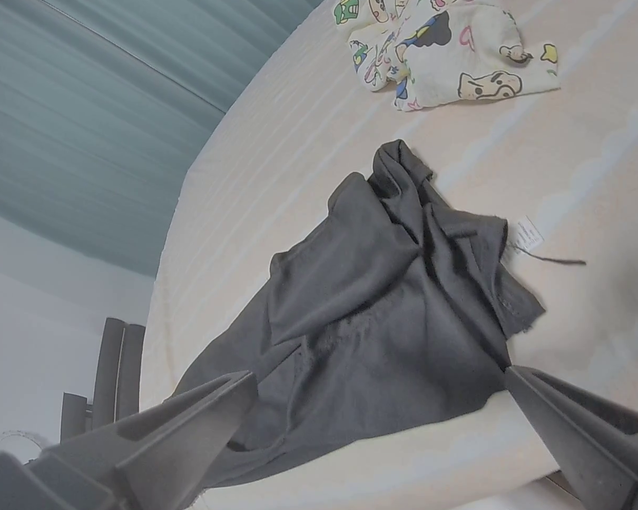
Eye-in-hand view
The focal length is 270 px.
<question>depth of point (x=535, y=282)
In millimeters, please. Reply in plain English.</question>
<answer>In this image, the depth of point (x=535, y=282) is roughly 111 mm.</answer>
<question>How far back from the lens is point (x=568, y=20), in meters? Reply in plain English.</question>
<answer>From where the picture was taken, point (x=568, y=20) is about 0.119 m away.</answer>
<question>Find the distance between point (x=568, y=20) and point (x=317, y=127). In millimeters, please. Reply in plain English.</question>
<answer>The distance of point (x=568, y=20) from point (x=317, y=127) is about 327 mm.</answer>
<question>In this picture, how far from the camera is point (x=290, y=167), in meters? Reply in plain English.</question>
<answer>Along the camera's viewing axis, point (x=290, y=167) is 0.386 m out.</answer>
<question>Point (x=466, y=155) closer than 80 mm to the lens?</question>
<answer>no</answer>
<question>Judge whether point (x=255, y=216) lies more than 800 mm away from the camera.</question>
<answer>no</answer>
